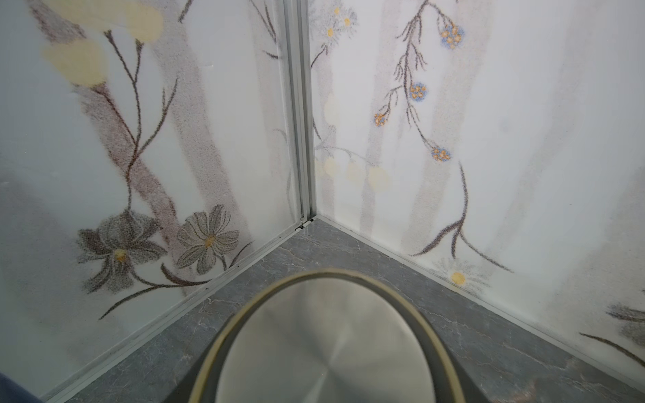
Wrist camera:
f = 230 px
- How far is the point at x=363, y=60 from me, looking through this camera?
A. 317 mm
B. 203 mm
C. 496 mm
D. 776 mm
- A
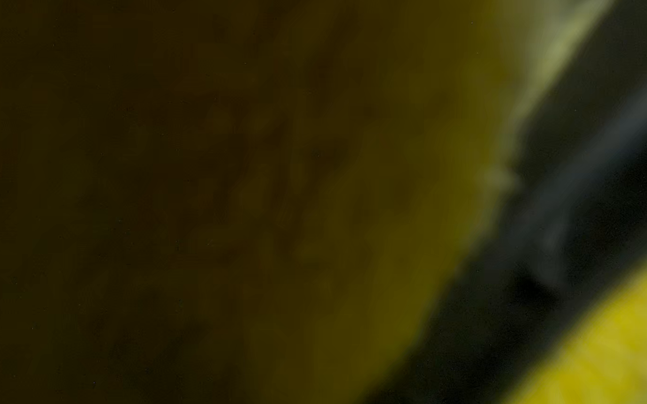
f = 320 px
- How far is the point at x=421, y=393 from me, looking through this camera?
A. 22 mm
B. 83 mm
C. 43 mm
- B
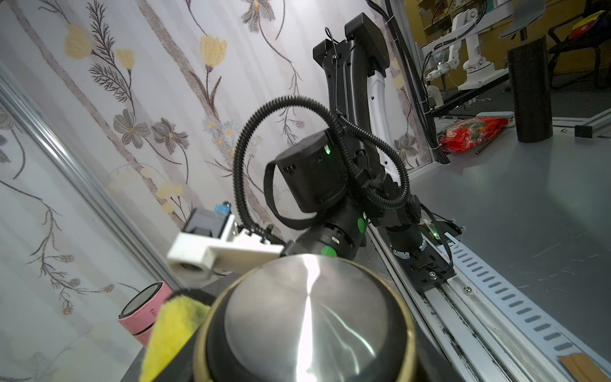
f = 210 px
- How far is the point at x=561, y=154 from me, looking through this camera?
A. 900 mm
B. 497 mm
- B
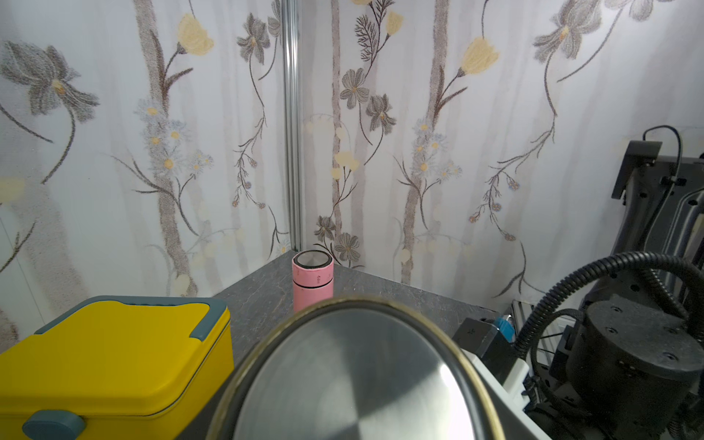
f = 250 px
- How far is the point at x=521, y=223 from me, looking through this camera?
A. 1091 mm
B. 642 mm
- B
